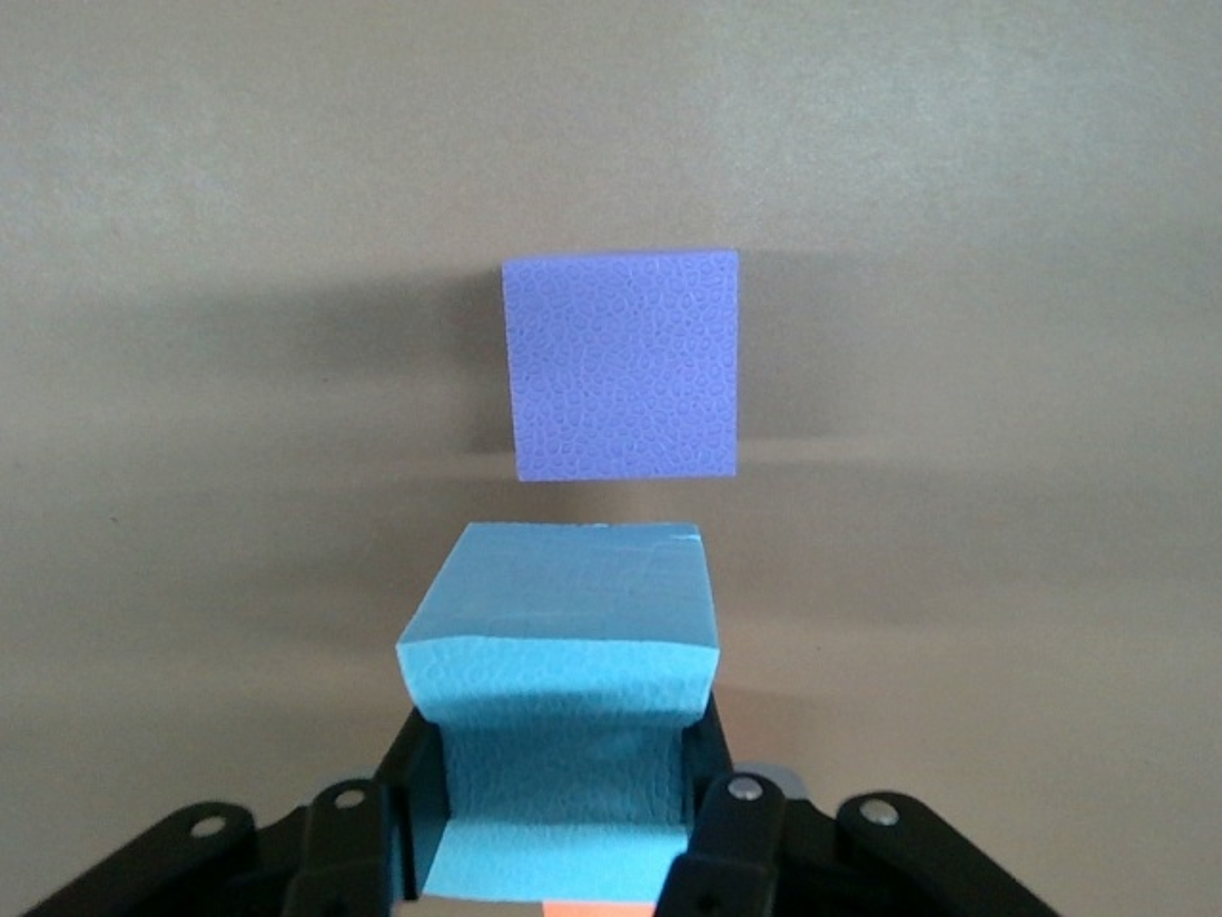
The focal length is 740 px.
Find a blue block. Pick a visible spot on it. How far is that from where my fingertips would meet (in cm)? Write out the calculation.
Where the fingertips would meet: pixel (567, 730), depth ≈ 16.4 cm
Blue block: pixel (558, 648), depth ≈ 13.5 cm
Forward = object depth - fingertip depth = 13.5 - 16.4 = -2.9 cm
Right of the fingertips ≈ 0.0 cm
Down from the fingertips ≈ -2.6 cm
Total distance = sqrt(forward^2 + right^2 + down^2) = sqrt((-2.9)^2 + 0.0^2 + (-2.6)^2) = 3.9 cm
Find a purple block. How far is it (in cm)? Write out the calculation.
Position in the image: (621, 339)
Opposite edges: (509, 370), (736, 362)
Apparent size = sqrt((736 - 509)^2 + (370 - 362)^2) = 227 px
Actual size ≈ 5.7 cm
Depth = focal length * actual size / apparent size = 740 * 5.7 / 227 = 18.6 cm
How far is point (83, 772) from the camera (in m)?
0.310
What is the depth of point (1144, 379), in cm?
24.1
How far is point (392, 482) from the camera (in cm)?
26.4
